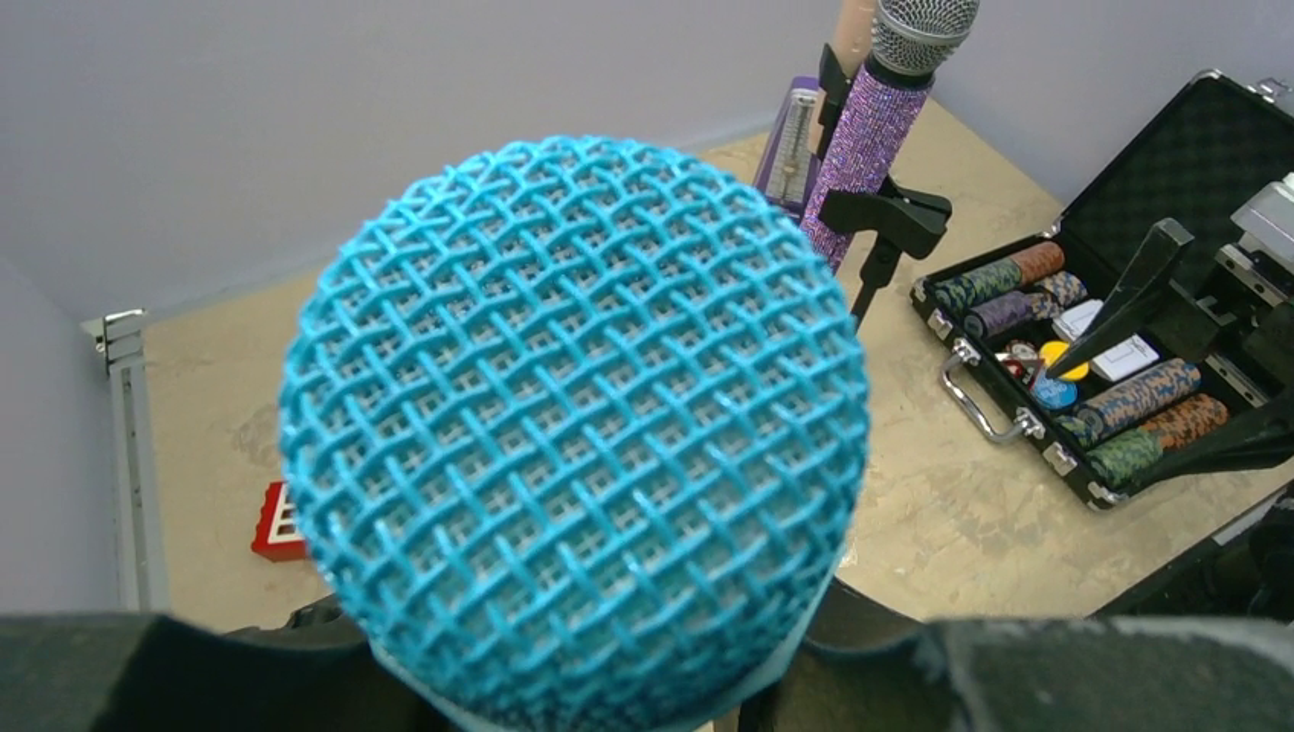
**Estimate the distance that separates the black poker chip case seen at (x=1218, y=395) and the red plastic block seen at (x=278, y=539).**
Close to 0.909 m.

